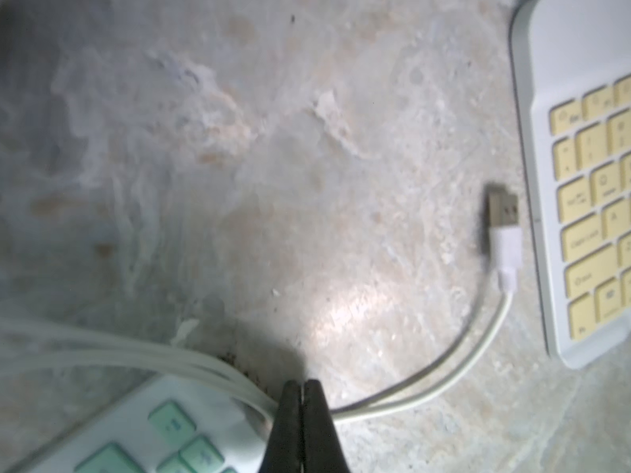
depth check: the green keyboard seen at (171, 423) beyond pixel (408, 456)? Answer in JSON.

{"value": false}

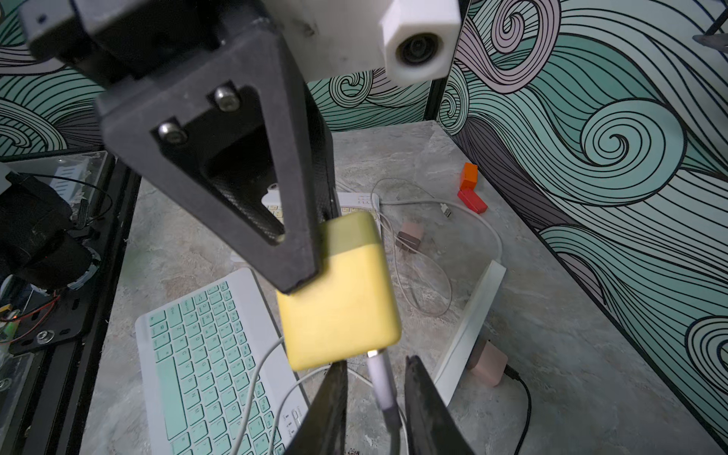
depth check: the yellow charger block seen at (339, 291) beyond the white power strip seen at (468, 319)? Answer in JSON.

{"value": false}

